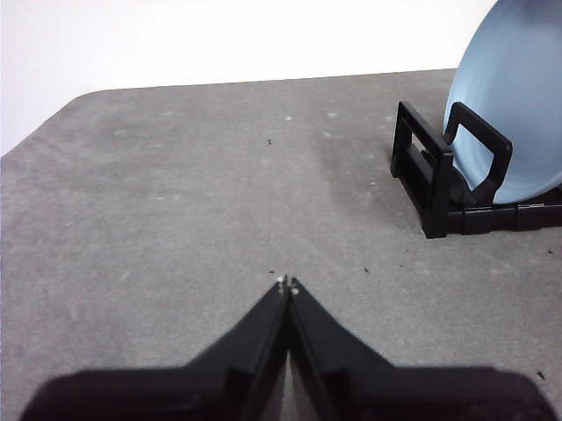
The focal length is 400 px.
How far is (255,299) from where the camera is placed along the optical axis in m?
0.29

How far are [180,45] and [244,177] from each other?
40.9 cm

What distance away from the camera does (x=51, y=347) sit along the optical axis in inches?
10.50

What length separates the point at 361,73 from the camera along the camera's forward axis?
0.77 meters

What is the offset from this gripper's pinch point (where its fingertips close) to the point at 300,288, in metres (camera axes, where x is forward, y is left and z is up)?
(-0.005, -0.003, 0.006)

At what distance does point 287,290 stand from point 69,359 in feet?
0.69

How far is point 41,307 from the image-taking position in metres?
0.30

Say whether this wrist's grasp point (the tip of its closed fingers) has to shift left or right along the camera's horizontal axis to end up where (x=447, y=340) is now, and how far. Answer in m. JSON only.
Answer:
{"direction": "right", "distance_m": 0.100}

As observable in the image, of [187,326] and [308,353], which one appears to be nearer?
[308,353]

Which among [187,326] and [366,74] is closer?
[187,326]

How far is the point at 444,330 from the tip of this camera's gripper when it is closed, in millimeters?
178

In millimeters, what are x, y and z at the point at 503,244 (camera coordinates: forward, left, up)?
(329, -177, -27)

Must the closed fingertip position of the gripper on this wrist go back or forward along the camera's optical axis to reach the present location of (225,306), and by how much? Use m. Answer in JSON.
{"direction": "forward", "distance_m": 0.166}

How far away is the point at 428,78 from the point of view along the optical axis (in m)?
0.71

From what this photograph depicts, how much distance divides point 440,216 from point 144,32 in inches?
24.54

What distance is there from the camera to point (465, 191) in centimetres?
34.1

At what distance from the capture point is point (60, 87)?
0.74 m

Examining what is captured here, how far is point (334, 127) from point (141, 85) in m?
0.41

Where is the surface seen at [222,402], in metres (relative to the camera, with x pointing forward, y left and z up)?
(0.052, 0.008, -0.025)

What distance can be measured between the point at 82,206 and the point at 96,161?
0.11 meters

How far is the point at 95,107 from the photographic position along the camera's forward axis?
0.68 meters

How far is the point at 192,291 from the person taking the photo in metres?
0.30

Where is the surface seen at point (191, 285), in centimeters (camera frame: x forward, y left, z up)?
(30.9, 7.4, -5.8)

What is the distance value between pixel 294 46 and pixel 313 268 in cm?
54.7

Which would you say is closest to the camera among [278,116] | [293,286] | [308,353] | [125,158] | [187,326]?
[308,353]

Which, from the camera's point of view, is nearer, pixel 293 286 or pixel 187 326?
pixel 293 286

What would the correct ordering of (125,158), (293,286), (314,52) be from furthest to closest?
(314,52), (125,158), (293,286)
